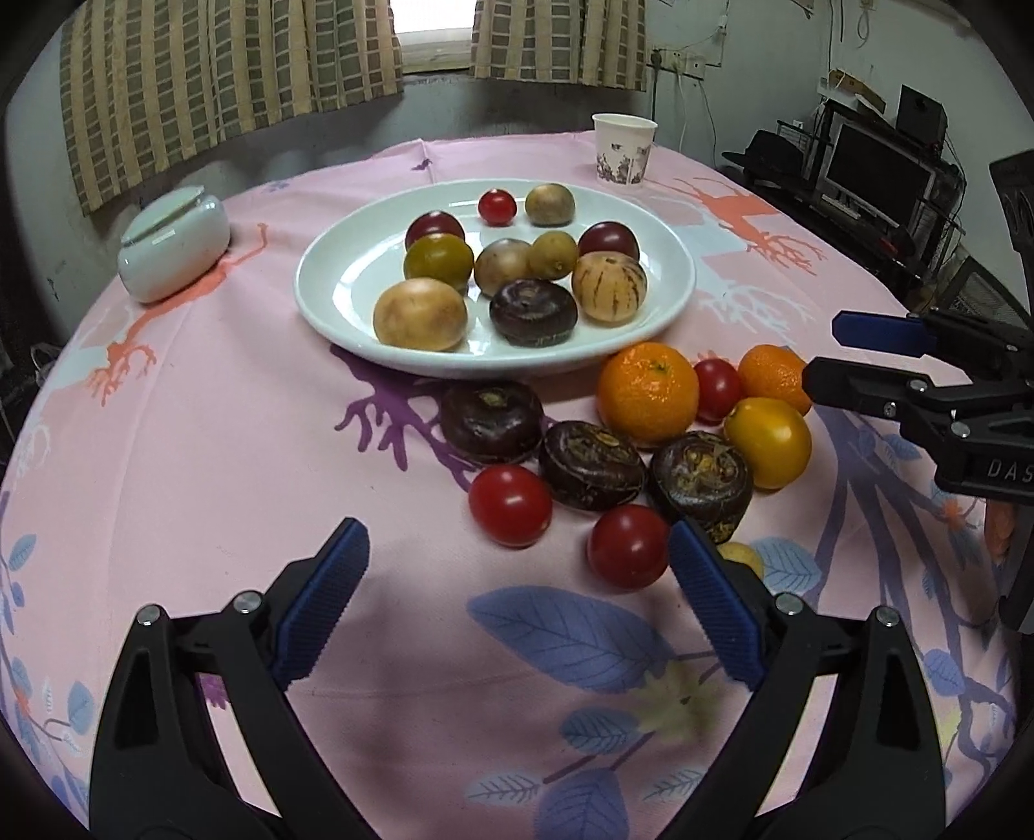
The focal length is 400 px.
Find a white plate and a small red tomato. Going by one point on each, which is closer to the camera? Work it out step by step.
White plate: pixel (353, 260), depth ~ 25.4 cm
Small red tomato: pixel (511, 503), depth ~ 13.0 cm
Compare the depths: 13.0 < 25.4
Closer: small red tomato
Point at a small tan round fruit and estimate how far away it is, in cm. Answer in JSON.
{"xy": [421, 313], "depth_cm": 17.2}
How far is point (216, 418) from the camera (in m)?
0.174
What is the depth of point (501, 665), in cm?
11.3
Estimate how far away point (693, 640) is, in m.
0.115
